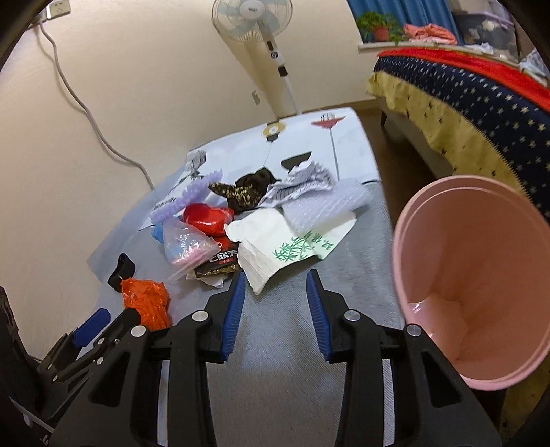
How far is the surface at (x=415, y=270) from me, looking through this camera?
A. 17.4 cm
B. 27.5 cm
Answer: B
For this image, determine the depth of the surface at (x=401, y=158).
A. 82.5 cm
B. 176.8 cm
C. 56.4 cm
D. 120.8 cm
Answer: A
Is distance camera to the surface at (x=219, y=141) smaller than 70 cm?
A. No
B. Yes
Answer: B
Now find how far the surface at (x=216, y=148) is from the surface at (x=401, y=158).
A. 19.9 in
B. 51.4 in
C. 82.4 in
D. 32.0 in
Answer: D
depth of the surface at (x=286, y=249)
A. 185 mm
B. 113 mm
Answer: A
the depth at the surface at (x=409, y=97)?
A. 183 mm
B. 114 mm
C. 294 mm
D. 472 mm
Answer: D
